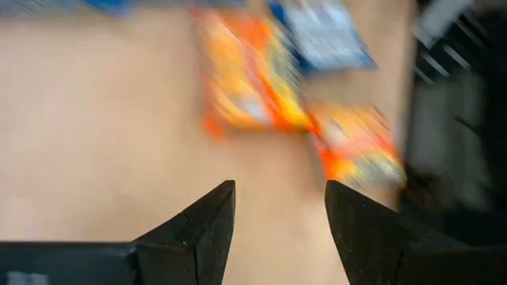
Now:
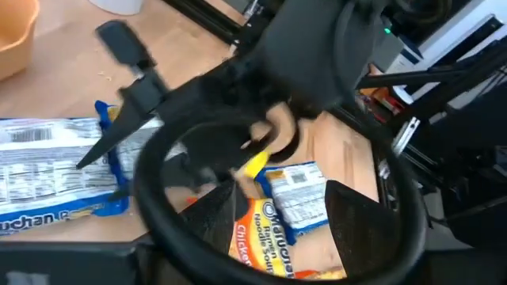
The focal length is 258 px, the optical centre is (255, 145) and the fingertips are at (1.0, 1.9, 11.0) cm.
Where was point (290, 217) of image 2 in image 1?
[310, 53]
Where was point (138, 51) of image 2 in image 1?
out of view
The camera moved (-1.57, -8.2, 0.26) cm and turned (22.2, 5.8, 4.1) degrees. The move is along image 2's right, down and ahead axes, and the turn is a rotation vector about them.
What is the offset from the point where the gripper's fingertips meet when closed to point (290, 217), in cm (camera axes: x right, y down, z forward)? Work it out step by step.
Same point in image 1: (310, 53)
Lens distortion: small
Corrected for the turn = (310, 53) rotated by (-22.2, -5.8, -4.1) degrees = (278, 155)
Parallax in y = 155 − 217 = -62 px
Pixels from centre = 155 − 145 = 10 px
Depth = (focal length × move down − pixels from centre × move ahead) ÷ parallax = (258 × (-8.2) − 10 × 0.26) ÷ (-62) = (-2115.6 − 2.6) ÷ (-62) = -2118.2 ÷ (-62) = 34.2 cm
Right of the camera = (x − centre x) × depth ÷ focal length = (290 − 255) × 34.2 ÷ 258 = 4.6 cm
Down from the camera = (y − centre y) × depth ÷ focal length = (217 − 145) × 34.2 ÷ 258 = 9.5 cm
Offset = (right, down, depth) − fingertips = (4.6, 9.5, 34.2) − (1.0, 1.9, 11.0) = (3.6, 7.6, 23.2) cm
Is that point where the fingertips would close? no
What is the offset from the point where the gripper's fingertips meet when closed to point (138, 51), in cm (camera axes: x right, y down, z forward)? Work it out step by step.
Same point in image 1: out of view, so can't triangulate
Depth by eye ≈ 18.6 cm
Right of the camera ≈ -8.6 cm
Down from the camera ≈ -6.8 cm
Offset = (right, down, depth) − fingertips = (-8.6, -6.8, 18.6) − (1.0, 1.9, 11.0) = (-9.6, -8.7, 7.6) cm
Is that point where the fingertips would close? no
